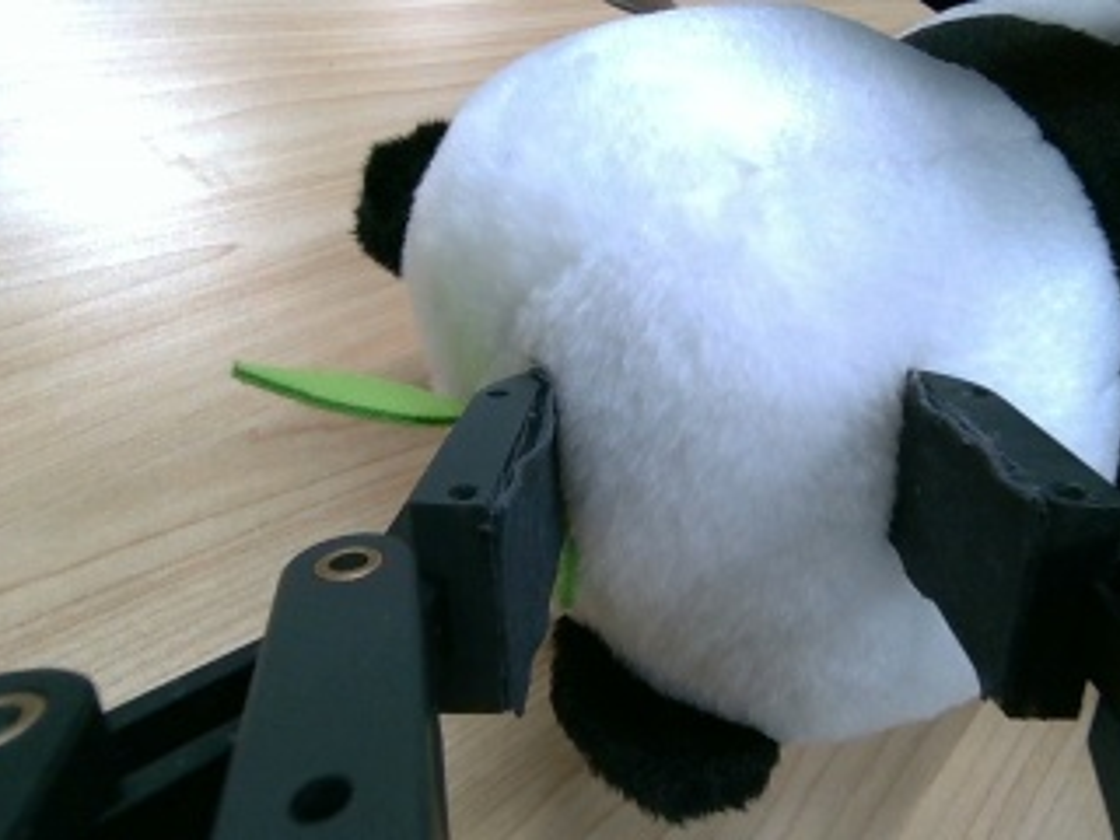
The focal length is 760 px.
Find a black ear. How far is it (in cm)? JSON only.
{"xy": [691, 761], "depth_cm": 9.8}
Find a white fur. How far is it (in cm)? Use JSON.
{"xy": [750, 215], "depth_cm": 10.2}
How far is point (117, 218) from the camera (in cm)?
19.1
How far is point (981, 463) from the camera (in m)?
0.08
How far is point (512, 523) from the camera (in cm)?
7.6
